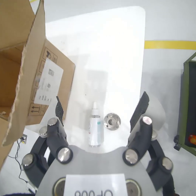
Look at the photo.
In the real world, how long is the white spray bottle @ (95, 127)?
[1] 8.2 inches [2] 5.5 inches [3] 12.1 inches
Answer:
[2]
the round metal flange @ (112, 122) how wide
[1] 1.0 inches [2] 0.5 inches [3] 2.0 inches [4] 3.8 inches
Answer:
[3]
What's the actual width across the white spray bottle @ (95, 127)?
[1] 0.2 inches [2] 0.7 inches [3] 0.3 inches [4] 1.4 inches
Answer:
[4]
What's the distance from my viewpoint to the round metal flange @ (112, 122)?
[1] 11.0 inches [2] 7.8 inches
Answer:
[1]
